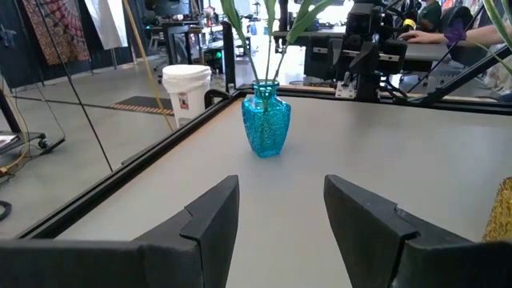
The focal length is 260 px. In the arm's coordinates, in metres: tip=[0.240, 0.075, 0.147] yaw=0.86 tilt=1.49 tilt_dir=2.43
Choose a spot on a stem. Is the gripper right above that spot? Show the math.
Stem: pixel (274, 81)
Going straight down, the gripper lands: below the picture
Offset right in the picture ≈ 0.017 m
Offset up in the picture ≈ 0.345 m
Picture right, in the arm's axes = (cos(yaw), sin(yaw)) = (cos(0.86), sin(0.86)) = (0.652, 0.758)
Picture up, in the arm's axes = (-sin(yaw), cos(yaw)) = (-0.758, 0.652)
Move = offset right * picture right + offset up * picture up = 0.017 * (0.652, 0.758) + 0.345 * (-0.758, 0.652) = (-0.250, 0.238) m
Goal = tip + move = (0.240, 0.075) + (-0.250, 0.238) = (-0.010, 0.313) m
Length of the move = sqrt((-0.250)^2 + 0.238^2) = 0.345 m
Lined up (within 0.02 m)? 0.345 >= 0.02, so no
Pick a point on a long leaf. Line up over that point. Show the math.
Long leaf: pixel (301, 24)
Going straight down, the gripper lands: below the picture
Offset right in the picture ≈ 0.054 m
Offset up in the picture ≈ 0.328 m
Picture right, in the arm's axes = (cos(yaw), sin(yaw)) = (cos(0.86), sin(0.86)) = (0.652, 0.758)
Picture up, in the arm's axes = (-sin(yaw), cos(yaw)) = (-0.758, 0.652)
Move = offset right * picture right + offset up * picture up = 0.054 * (0.652, 0.758) + 0.328 * (-0.758, 0.652) = (-0.213, 0.255) m
Goal = tip + move = (0.240, 0.075) + (-0.213, 0.255) = (0.027, 0.330) m
Length of the move = sqrt((-0.213)^2 + 0.255^2) = 0.332 m
Lined up before the move (within 0.02 m)? 0.332 >= 0.02, so no
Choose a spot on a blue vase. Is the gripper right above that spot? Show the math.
Blue vase: pixel (266, 110)
Going straight down, the gripper lands: below the picture
Offset right in the picture ≈ 0.000 m
Offset up in the picture ≈ 0.318 m
Picture right, in the arm's axes = (cos(yaw), sin(yaw)) = (cos(0.86), sin(0.86)) = (0.652, 0.758)
Picture up, in the arm's axes = (-sin(yaw), cos(yaw)) = (-0.758, 0.652)
Move = offset right * picture right + offset up * picture up = 0.000 * (0.652, 0.758) + 0.318 * (-0.758, 0.652) = (-0.241, 0.207) m
Goal = tip + move = (0.240, 0.075) + (-0.241, 0.207) = (-0.001, 0.282) m
Length of the move = sqrt((-0.241)^2 + 0.207^2) = 0.318 m
Lined up (within 0.02 m)? 0.318 >= 0.02, so no
